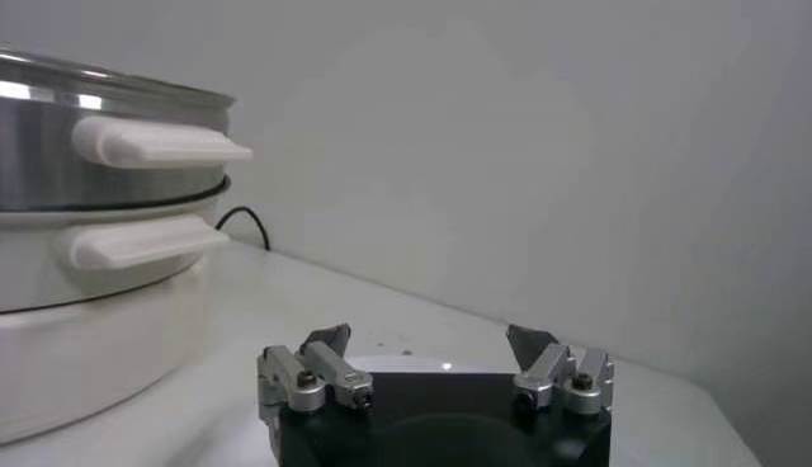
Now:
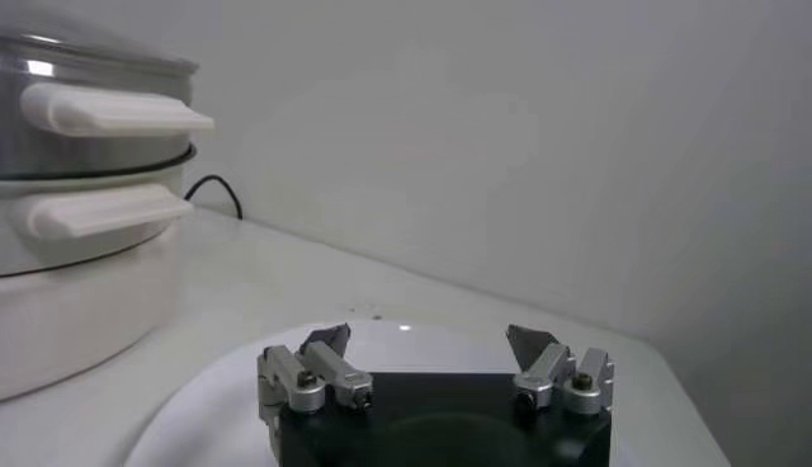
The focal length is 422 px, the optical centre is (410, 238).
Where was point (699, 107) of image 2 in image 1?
[740, 134]
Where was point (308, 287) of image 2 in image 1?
[336, 320]
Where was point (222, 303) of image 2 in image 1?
[250, 336]
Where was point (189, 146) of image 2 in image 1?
[224, 177]
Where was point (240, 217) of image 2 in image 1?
[267, 248]
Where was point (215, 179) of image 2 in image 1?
[243, 210]
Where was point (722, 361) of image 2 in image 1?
[779, 404]
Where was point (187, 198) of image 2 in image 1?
[218, 229]
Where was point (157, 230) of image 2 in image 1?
[190, 261]
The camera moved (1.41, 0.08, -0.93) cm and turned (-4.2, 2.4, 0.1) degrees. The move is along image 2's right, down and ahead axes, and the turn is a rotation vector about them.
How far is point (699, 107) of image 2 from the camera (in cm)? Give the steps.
In image 1: (740, 134)
Lens distortion: small
Corrected for the turn = (740, 134) rotated by (4.2, -2.4, -0.1) degrees = (719, 104)
Parallax in x = 719 - 699 = 20 px
Pixels from centre = 719 - 410 = 309 px
Depth = (focal length * move right - pixels from centre * move ahead) / parallax = (422 * 1.41 - 309 * (-0.93)) / 20 = (595.02 - (-287.37)) / 20 = 882.39 / 20 = 44.1 cm
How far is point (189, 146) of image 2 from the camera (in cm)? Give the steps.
In image 1: (224, 177)
Lens distortion: small
Corrected for the turn = (224, 177) rotated by (4.2, -2.4, -0.1) degrees = (200, 144)
Parallax in x = 200 - 189 = 11 px
Pixels from centre = 200 - 410 = -210 px
Depth = (focal length * move right - pixels from centre * move ahead) / parallax = (422 * 1.41 - (-210) * (-0.93)) / 11 = (595.02 - 195.3) / 11 = 399.72 / 11 = 36.3 cm
